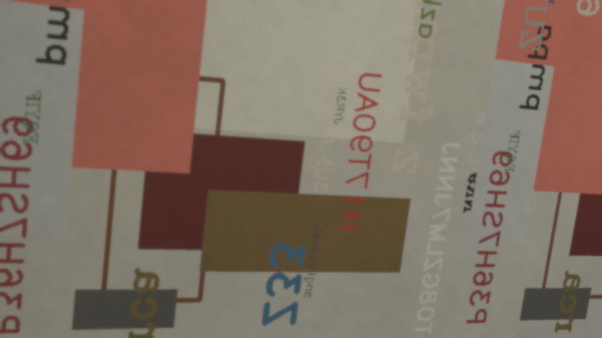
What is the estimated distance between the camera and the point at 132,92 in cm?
28.1

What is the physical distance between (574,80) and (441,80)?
0.207ft

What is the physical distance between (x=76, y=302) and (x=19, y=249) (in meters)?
0.027

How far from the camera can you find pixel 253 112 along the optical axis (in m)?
0.298

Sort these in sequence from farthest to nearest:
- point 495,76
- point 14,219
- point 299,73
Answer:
point 495,76 > point 299,73 > point 14,219

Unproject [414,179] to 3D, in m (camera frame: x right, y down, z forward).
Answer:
(0.044, 0.004, 0.328)

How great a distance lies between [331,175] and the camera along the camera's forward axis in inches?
12.38

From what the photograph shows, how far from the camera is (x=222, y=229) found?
303mm

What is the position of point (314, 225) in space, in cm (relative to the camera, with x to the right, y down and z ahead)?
(0.5, 2.1, 31.6)

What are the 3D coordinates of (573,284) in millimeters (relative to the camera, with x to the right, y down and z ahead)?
(119, 51, 368)

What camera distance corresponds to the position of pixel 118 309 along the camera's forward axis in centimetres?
29.4

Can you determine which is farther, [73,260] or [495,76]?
[495,76]

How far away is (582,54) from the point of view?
345mm

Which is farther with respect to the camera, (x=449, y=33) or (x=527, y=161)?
(x=527, y=161)

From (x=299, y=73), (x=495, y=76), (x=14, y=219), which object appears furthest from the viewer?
(x=495, y=76)

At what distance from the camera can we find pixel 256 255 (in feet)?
1.016

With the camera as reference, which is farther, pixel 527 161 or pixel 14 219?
pixel 527 161

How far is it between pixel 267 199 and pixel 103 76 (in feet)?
0.241

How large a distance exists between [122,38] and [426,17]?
114 mm

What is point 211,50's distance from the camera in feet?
0.946

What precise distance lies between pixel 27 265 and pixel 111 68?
0.234 ft

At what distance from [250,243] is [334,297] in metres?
0.042

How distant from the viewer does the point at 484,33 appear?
32.7 cm
